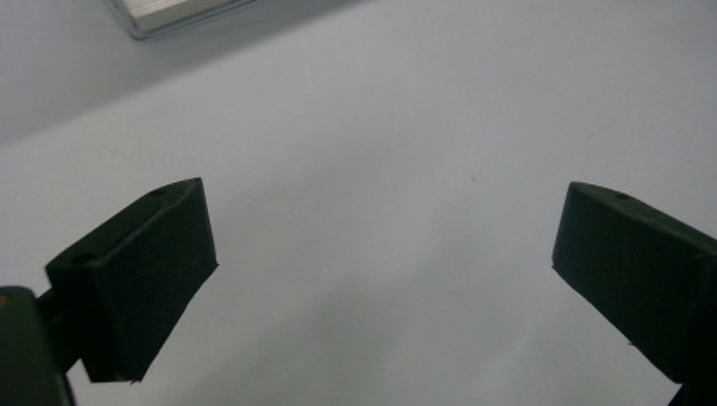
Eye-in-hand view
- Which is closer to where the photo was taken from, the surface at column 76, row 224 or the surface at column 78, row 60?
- The surface at column 76, row 224.
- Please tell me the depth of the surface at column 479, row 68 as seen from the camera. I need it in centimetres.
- ~21.7 centimeters.
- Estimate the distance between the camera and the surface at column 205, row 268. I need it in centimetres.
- ~8.9 centimeters.
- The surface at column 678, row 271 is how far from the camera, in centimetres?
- ~6.4 centimeters.
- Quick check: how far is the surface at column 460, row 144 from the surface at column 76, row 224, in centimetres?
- ~17.6 centimeters.
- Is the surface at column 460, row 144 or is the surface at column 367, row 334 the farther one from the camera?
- The surface at column 460, row 144.
